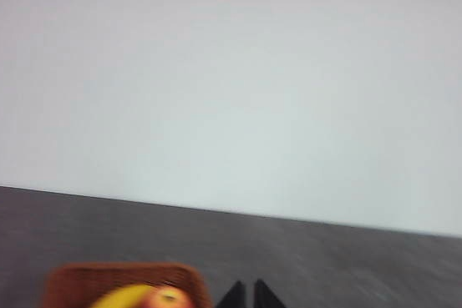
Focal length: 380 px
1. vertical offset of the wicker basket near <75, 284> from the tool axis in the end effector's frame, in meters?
0.202 meters down
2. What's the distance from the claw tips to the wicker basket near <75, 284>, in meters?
approx. 0.440 meters
